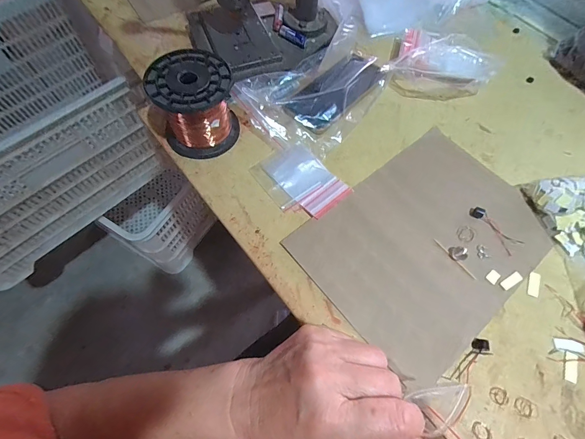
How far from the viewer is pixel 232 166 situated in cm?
42.1

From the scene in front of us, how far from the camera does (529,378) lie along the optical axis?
0.310 m

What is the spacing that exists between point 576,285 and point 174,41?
66.3 cm

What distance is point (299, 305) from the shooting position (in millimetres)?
335

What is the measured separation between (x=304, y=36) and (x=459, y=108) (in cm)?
25.4

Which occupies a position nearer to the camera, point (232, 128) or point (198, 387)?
point (198, 387)

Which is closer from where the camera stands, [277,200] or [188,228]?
[277,200]

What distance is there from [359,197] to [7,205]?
0.677 meters

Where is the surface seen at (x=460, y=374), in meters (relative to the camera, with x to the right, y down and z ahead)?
(0.161, 0.149, 0.307)

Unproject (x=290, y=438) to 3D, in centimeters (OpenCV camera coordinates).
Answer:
(-0.1, 13.5, 19.7)

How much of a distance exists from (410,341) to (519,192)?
247 millimetres

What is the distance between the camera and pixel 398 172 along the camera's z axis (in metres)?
0.417

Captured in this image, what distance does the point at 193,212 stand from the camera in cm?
101.1

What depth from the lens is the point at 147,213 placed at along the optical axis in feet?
3.997

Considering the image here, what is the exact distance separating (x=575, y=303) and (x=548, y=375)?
0.292ft

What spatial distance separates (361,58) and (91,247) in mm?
1079

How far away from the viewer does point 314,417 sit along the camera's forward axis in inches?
7.23

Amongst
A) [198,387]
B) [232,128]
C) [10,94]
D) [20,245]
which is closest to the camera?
[198,387]

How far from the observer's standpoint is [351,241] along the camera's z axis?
36.8cm

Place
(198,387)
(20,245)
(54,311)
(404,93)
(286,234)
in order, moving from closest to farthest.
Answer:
(198,387)
(286,234)
(404,93)
(20,245)
(54,311)

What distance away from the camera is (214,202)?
0.390 metres

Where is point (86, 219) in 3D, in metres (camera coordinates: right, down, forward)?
(-0.508, -0.001, 0.789)

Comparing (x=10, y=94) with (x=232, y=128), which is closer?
(x=232, y=128)
